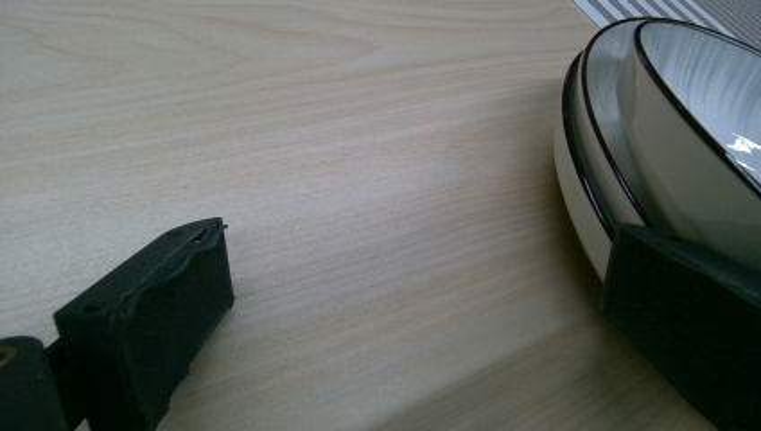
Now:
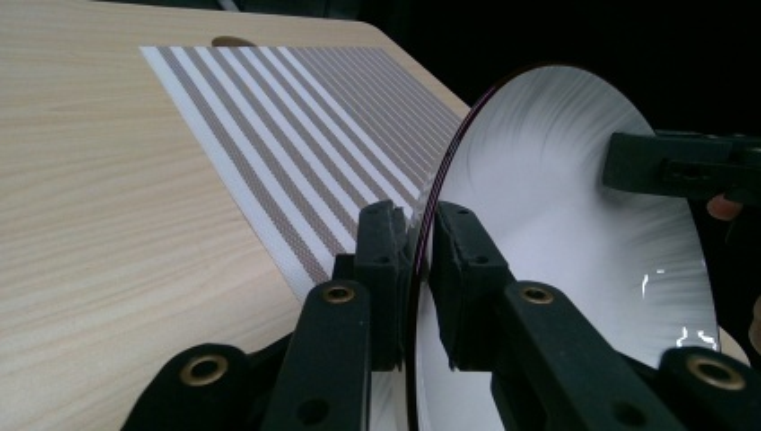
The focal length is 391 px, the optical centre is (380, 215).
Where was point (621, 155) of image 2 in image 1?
moved
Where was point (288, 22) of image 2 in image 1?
out of view
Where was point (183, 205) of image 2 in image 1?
out of view
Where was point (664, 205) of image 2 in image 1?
out of view
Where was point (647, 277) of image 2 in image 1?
out of view
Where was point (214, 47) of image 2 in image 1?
out of view
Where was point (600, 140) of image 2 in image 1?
out of view
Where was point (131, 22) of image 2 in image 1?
out of view
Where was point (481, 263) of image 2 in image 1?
on the gripper
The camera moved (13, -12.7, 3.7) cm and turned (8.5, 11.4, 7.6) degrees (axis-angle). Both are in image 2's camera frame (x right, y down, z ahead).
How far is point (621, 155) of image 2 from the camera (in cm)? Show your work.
In image 1: it moved, so can't triangulate
Estimated depth ~ 16.4 cm
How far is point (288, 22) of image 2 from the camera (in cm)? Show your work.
In image 1: out of view, so can't triangulate
Estimated depth ~ 48.9 cm
